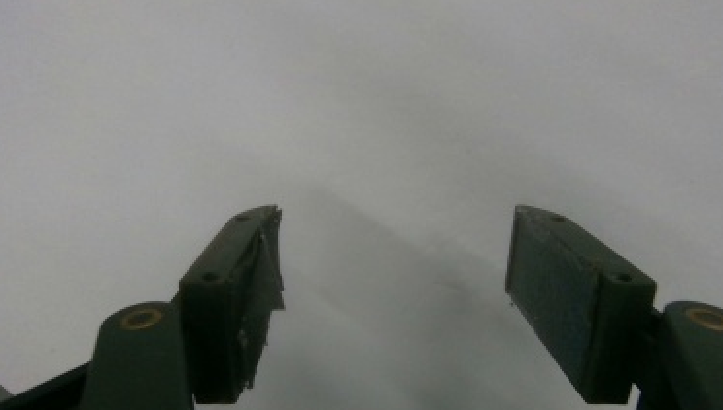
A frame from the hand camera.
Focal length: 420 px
How far back from the lens is the spot at (49, 296)?
(1) 20.4 cm (2) 12.8 cm

(2) 12.8 cm

Give me the range from the camera to the spot at (309, 103).
(1) 9.1 cm (2) 14.2 cm

(2) 14.2 cm

what depth is the spot at (212, 171) at
(1) 13.6 cm (2) 6.3 cm

(1) 13.6 cm

